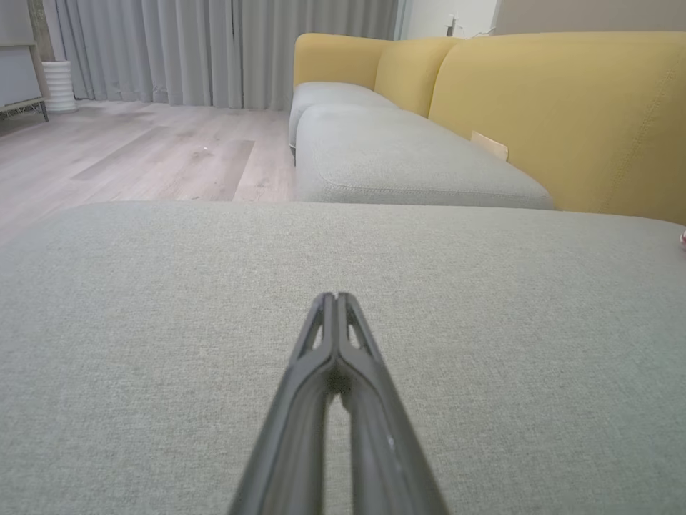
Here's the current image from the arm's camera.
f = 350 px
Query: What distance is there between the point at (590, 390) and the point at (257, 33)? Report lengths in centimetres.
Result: 385.2 cm or so.
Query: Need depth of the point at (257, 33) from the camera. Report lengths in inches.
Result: The depth is 128.5 in.
